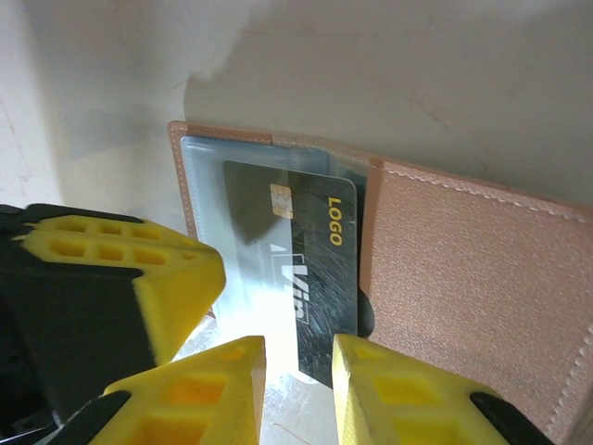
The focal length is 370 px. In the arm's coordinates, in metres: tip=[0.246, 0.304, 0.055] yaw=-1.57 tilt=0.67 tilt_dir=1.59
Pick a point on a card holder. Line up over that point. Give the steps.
Card holder: pixel (476, 268)
Going straight down, the gripper lands at: (358, 296)
Gap right in the image ~ 0.030 m
Gap up in the image ~ 0.023 m
Image right, in the arm's axes = (cos(yaw), sin(yaw)) = (cos(-1.57), sin(-1.57)) = (0.001, -1.000)
Image up, in the arm's axes = (-sin(yaw), cos(yaw)) = (1.000, 0.001)
Move = gap right * image right + gap up * image up = 0.030 * (0.001, -1.000) + 0.023 * (1.000, 0.001) = (0.023, -0.030) m
Target = tip + move = (0.246, 0.304) + (0.023, -0.030) = (0.269, 0.274) m
Distance to move = sqrt(0.023**2 + (-0.030)**2) = 0.038 m
Lined up before the move (within 0.02 m)? 0.038 >= 0.02, so no
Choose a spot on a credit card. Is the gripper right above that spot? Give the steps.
Credit card: pixel (293, 218)
Going straight down, the gripper lands at: (358, 296)
Gap right in the image ~ -0.025 m
Gap up in the image ~ 0.020 m
Image right, in the arm's axes = (cos(yaw), sin(yaw)) = (cos(-1.57), sin(-1.57)) = (0.001, -1.000)
Image up, in the arm's axes = (-sin(yaw), cos(yaw)) = (1.000, 0.001)
Move = gap right * image right + gap up * image up = -0.025 * (0.001, -1.000) + 0.020 * (1.000, 0.001) = (0.020, 0.025) m
Target = tip + move = (0.246, 0.304) + (0.020, 0.025) = (0.266, 0.329) m
Distance to move = sqrt(0.020**2 + 0.025**2) = 0.032 m
Lined up (within 0.02 m)? 0.032 >= 0.02, so no
